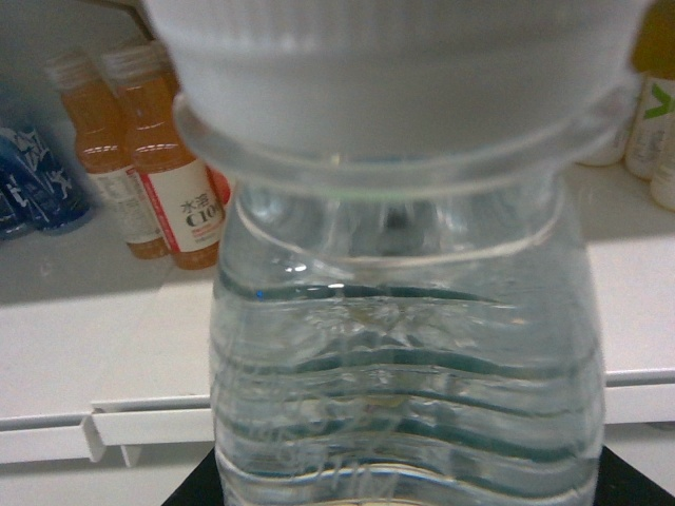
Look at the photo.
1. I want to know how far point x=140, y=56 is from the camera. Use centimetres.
around 33.0 centimetres
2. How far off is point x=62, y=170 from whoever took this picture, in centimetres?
around 52.8 centimetres
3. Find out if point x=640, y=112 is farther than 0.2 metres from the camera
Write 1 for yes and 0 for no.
1
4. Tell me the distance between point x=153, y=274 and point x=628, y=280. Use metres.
around 0.435 metres
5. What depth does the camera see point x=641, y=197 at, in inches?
around 16.3 inches
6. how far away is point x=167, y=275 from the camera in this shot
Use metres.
around 0.429 metres
